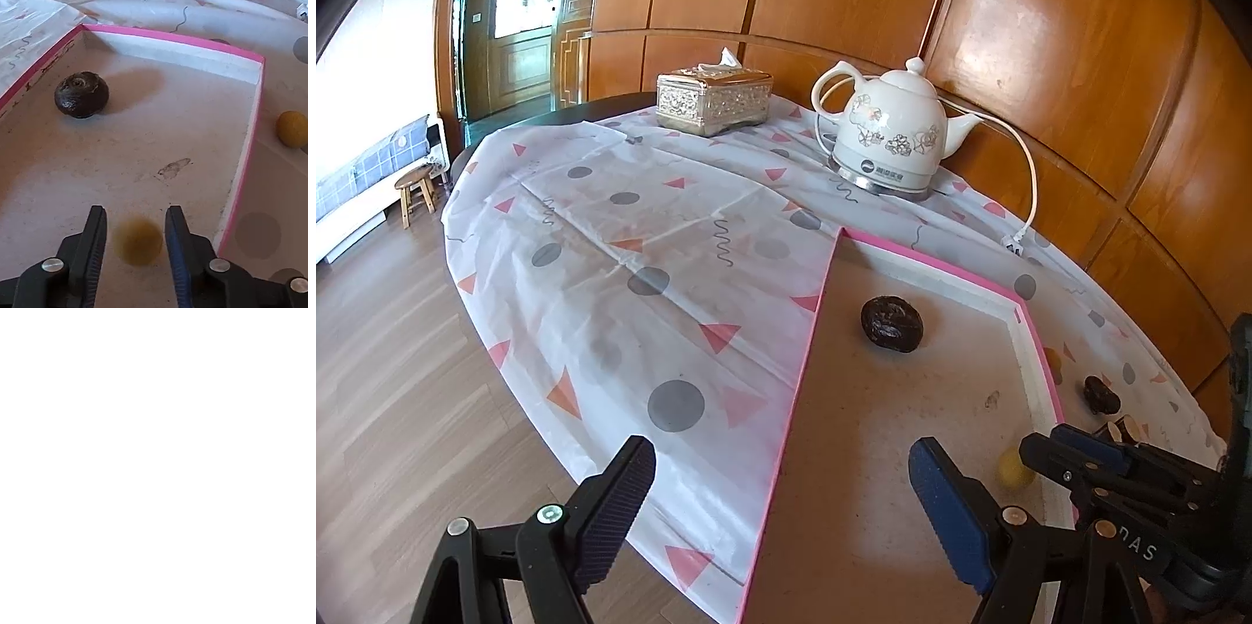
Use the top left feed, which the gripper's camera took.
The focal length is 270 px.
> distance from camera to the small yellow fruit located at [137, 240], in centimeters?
The depth is 13.6 centimeters.
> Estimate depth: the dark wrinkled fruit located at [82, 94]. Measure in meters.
The camera is 0.201 meters from the dark wrinkled fruit located at [82, 94].
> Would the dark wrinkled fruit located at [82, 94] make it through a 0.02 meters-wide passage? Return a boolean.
False
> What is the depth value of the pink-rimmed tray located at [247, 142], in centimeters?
About 16.1 centimeters.
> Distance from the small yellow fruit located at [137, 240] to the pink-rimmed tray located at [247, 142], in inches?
3.6 inches or so.
